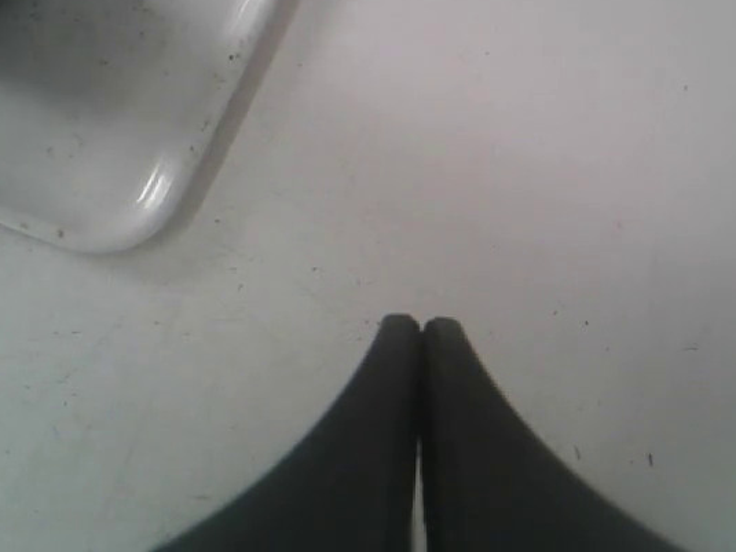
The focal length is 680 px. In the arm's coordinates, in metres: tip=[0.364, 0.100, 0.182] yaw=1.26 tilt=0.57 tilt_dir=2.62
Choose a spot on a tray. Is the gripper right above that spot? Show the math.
Tray: pixel (149, 189)
Where the gripper would land: (356, 349)
Offset right in the picture ≈ -0.089 m
Offset up in the picture ≈ 0.064 m
Picture right, in the arm's axes = (cos(yaw), sin(yaw)) = (cos(1.26), sin(1.26)) = (0.306, 0.952)
Picture up, in the arm's axes = (-sin(yaw), cos(yaw)) = (-0.952, 0.306)
Move = offset right × picture right + offset up × picture up = -0.089 × (0.306, 0.952) + 0.064 × (-0.952, 0.306) = (-0.088, -0.065) m
New position = tip + move = (0.364, 0.100) + (-0.088, -0.065) = (0.276, 0.035) m
Distance to move = √((-0.088)² + (-0.065)²) = 0.109 m
Lined up (within 0.02 m)? 0.109 ≥ 0.02, so no
